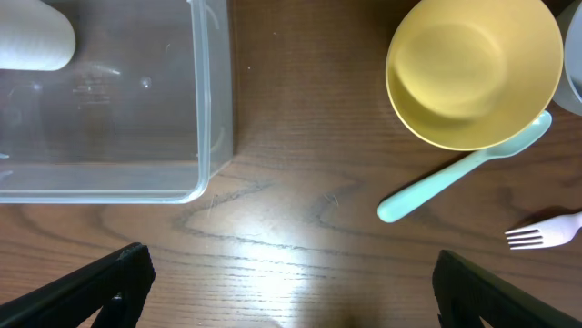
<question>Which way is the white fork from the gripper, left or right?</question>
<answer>Right.</answer>
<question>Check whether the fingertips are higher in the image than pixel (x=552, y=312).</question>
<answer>Yes.</answer>
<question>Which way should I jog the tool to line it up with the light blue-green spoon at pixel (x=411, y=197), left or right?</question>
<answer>Right.</answer>
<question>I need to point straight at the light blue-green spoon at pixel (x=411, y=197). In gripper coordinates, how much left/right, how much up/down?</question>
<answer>Right 4.4 in, then down 2.7 in.</answer>
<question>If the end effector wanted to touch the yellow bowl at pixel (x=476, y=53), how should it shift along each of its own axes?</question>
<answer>Right 6.2 in, then up 2.1 in, then forward 7.5 in.</answer>
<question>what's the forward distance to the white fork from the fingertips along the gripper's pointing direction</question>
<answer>5.4 in.</answer>
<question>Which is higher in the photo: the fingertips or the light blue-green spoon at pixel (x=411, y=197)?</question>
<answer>The light blue-green spoon at pixel (x=411, y=197).</answer>
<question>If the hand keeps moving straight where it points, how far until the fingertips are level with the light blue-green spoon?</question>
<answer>6.3 in.</answer>
